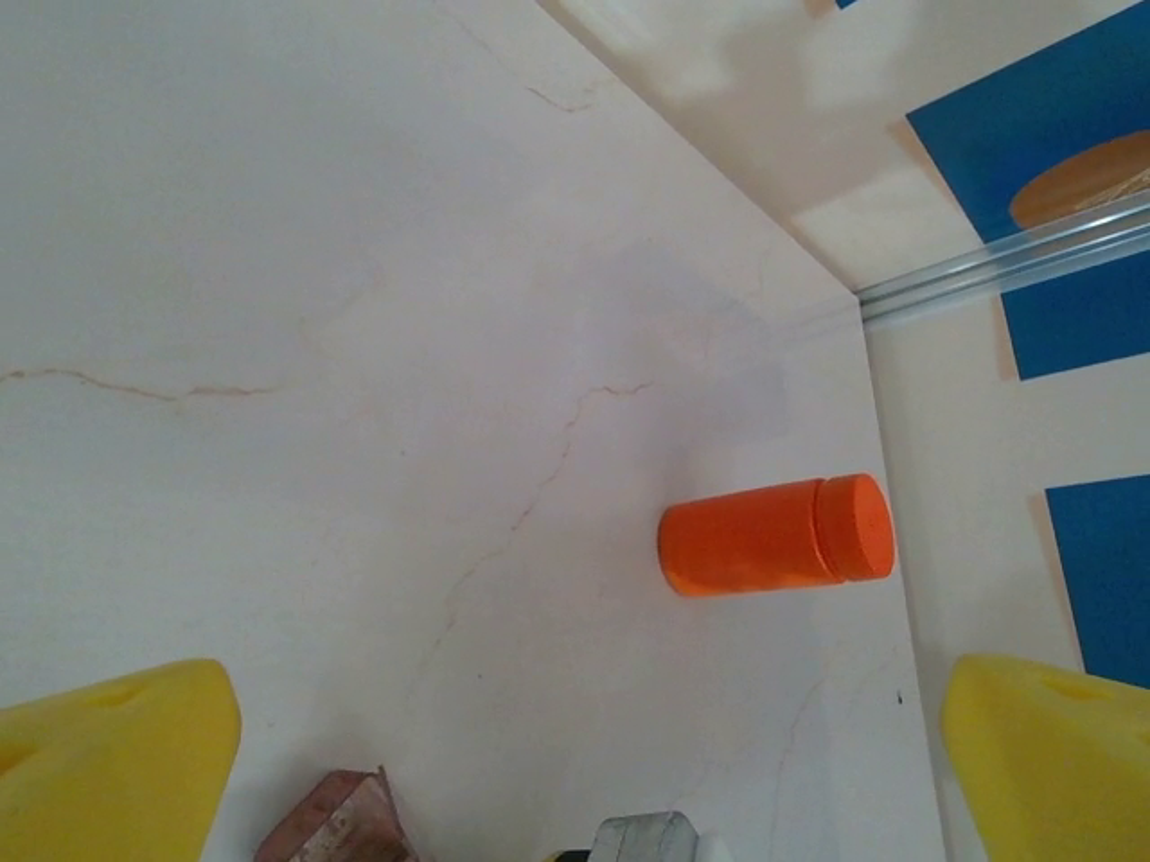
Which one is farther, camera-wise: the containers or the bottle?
the bottle

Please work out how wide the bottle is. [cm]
4.9 centimetres

